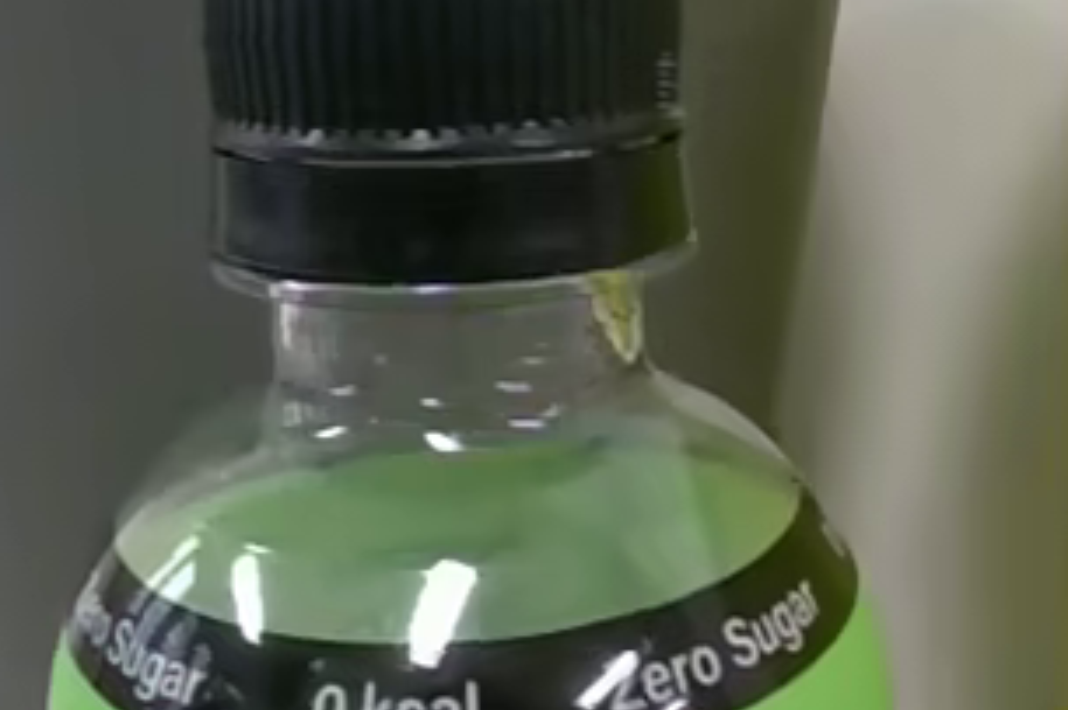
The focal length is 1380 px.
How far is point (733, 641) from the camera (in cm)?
8.3
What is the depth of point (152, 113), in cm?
13.5
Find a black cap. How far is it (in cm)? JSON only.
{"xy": [449, 89], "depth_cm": 7.6}
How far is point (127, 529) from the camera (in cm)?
9.7
